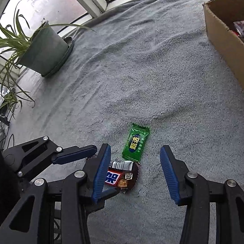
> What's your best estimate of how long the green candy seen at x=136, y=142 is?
1.7 inches
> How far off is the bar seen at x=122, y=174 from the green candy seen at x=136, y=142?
1.6 inches
